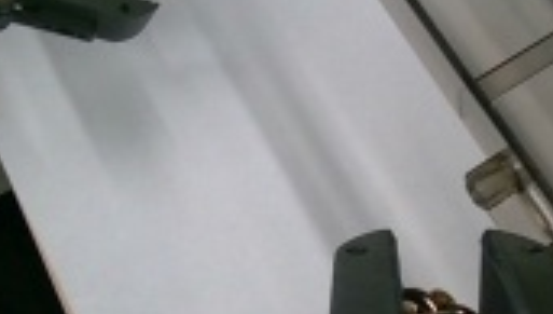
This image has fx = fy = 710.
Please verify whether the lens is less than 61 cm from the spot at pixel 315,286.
Yes.
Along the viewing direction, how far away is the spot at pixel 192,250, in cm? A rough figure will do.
About 26 cm.
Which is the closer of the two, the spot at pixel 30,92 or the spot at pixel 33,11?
The spot at pixel 33,11.
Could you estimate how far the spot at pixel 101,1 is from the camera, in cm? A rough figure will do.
About 24 cm.
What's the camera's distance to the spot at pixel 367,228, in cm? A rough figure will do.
About 25 cm.
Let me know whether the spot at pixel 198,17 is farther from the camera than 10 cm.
Yes.
